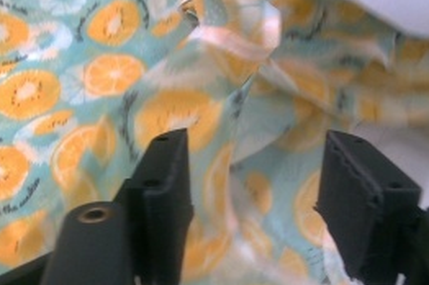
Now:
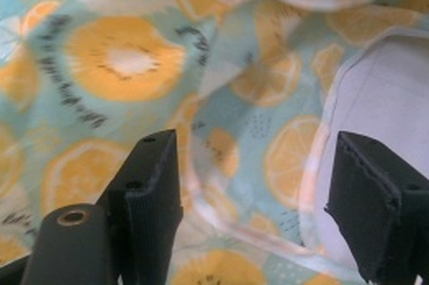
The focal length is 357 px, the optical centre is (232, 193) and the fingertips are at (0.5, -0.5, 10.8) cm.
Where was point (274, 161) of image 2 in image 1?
[303, 203]
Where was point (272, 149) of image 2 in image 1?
[301, 192]
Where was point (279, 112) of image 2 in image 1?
[308, 158]
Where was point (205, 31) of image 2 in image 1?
[242, 92]
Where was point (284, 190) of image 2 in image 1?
[310, 229]
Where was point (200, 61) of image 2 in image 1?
[235, 114]
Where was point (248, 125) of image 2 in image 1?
[280, 168]
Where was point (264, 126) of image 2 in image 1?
[295, 171]
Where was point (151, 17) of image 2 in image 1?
[204, 88]
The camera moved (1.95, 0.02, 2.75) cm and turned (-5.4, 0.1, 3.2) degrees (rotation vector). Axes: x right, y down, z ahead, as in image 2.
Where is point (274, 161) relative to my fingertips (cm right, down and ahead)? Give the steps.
In image 1: (303, 203)
Lens distortion: small
With the camera's turn undone = (303, 203) rotated by (5.4, -0.1, -3.2) degrees = (302, 165)
Disparity in x = 302 - 274 = 28 px
Pixels from centre = 302 - 232 = 70 px
Depth = (focal length * move right - pixels from centre * move ahead) / disparity = (357 * 1.95 - 70 * 2.75) / 28 = (696.15 - 192.5) / 28 = 503.65 / 28 = 18.0 cm
Right of the camera = (x - centre x) * depth / focal length = (274 - 232) * 18.0 / 357 = 2.1 cm
Down from the camera = (y - centre y) * depth / focal length = (161 - 193) * 18.0 / 357 = -1.6 cm
Offset = (right, down, depth) - fingertips = (2.1, -1.6, 18.0) - (0.5, -0.5, 10.8) = (1.6, -1.1, 7.2) cm
Is that point where the fingertips would close? no
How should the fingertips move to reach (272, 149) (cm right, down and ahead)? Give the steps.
In image 1: (301, 192)
Lens distortion: small
With the camera's turn undone = (301, 192) rotated by (5.4, -0.1, -3.2) degrees = (300, 154)
Disparity in x = 300 - 272 = 28 px
Pixels from centre = 300 - 232 = 68 px
Depth = (focal length * move right - pixels from centre * move ahead) / disparity = (357 * 1.95 - 68 * 2.75) / 28 = (696.15 - 187) / 28 = 509.15 / 28 = 18.2 cm
Right of the camera = (x - centre x) * depth / focal length = (272 - 232) * 18.2 / 357 = 2.0 cm
Down from the camera = (y - centre y) * depth / focal length = (149 - 193) * 18.2 / 357 = -2.2 cm
Offset = (right, down, depth) - fingertips = (2.0, -2.2, 18.2) - (0.5, -0.5, 10.8) = (1.5, -1.7, 7.4) cm
Is that point where the fingertips would close? no
